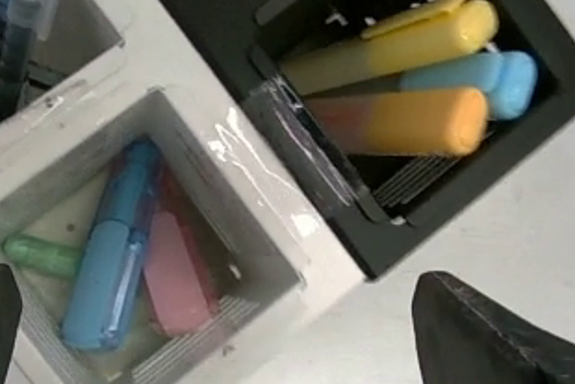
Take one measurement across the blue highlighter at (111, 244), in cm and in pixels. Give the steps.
Real size ≈ 2.2 cm
Edge pixels: (90, 238), (145, 255)
Size in pixels = √((145 - 90)² + (255 - 238)²) = 58 px
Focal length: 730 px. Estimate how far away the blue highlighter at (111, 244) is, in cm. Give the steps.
Depth = focal length · real size / size in pixels = 730 · 2.2 / 58 = 27.7 cm
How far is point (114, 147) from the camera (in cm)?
27.6
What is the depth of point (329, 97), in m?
0.294
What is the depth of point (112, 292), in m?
0.272
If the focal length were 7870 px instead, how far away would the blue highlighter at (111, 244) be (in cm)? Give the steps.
Depth = focal length · real size / size in pixels = 7870 · 2.2 / 58 = 298.5 cm
